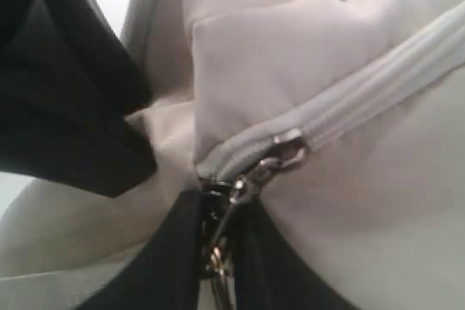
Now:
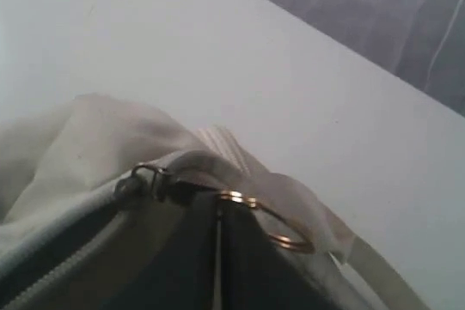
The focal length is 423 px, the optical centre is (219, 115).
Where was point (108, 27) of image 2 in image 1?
out of view
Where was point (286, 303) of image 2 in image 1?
on the gripper
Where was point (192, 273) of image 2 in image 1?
on the gripper
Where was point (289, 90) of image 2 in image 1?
out of view
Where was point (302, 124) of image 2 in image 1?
out of view
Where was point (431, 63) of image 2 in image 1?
out of view
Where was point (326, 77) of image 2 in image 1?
out of view
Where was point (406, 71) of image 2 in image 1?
out of view
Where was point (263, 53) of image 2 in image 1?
out of view
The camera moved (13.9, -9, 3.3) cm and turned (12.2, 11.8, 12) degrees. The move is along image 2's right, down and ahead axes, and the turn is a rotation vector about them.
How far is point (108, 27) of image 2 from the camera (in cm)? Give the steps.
Same point in image 1: out of view, so can't triangulate
Estimated depth ≈ 44.5 cm
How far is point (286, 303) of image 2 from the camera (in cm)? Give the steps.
Same point in image 1: it moves with the camera, so can't triangulate
Estimated depth ≈ 6.8 cm
